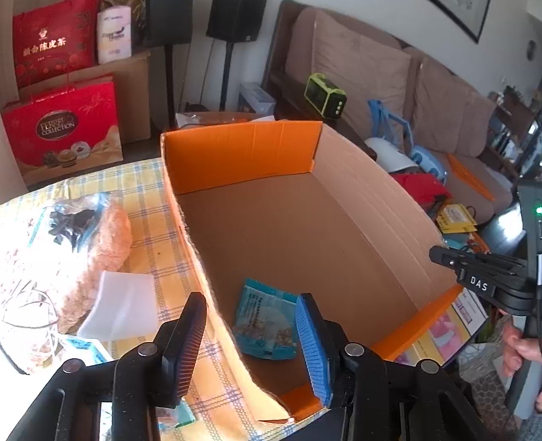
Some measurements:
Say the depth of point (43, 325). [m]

0.146

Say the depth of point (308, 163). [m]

0.416

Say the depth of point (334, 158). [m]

0.385

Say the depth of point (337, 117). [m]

0.677

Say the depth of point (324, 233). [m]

0.344

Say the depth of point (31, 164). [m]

0.455

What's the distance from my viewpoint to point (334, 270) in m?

0.307

